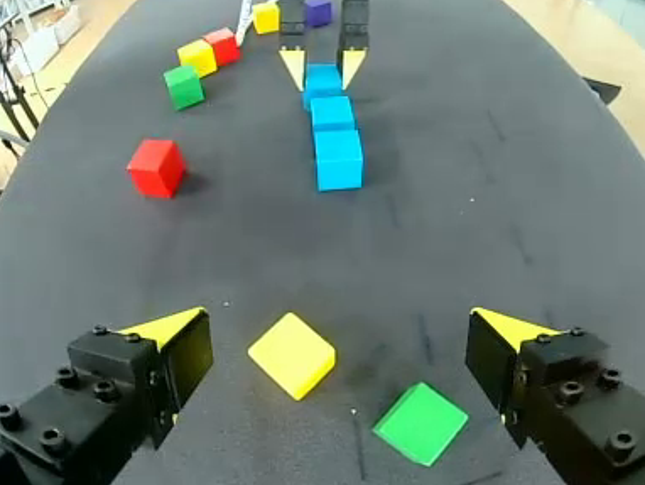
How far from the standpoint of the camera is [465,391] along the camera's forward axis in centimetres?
17.2

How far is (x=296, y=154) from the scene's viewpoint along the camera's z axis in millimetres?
267

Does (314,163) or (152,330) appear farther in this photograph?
(314,163)

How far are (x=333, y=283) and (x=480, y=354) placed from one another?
0.397 feet

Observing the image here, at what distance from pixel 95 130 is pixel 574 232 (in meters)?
0.44

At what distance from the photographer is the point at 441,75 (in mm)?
318

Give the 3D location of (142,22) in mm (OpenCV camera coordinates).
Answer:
(-303, -338, 443)

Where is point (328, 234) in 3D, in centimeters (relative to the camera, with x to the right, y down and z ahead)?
(0.4, -0.5, 22.9)

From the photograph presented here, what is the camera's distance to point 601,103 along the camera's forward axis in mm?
294

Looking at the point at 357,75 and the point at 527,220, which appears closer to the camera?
the point at 527,220

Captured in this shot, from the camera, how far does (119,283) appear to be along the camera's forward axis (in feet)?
0.71

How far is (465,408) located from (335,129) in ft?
0.66

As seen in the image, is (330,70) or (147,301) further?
(330,70)

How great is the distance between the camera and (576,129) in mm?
272

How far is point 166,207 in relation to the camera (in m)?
0.25

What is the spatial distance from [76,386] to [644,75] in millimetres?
3215

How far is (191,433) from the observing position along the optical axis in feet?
0.55
